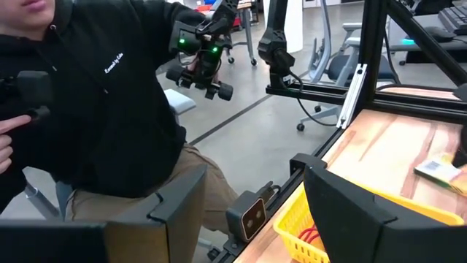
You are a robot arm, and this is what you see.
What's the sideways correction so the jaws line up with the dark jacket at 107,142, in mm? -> Roughly 264 mm left for the dark jacket at 107,142.
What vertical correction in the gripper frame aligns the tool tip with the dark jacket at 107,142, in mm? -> The TCP, moving up or down in gripper coordinates to center on the dark jacket at 107,142, needs to go 128 mm down.
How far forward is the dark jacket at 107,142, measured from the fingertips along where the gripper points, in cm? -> 34 cm.
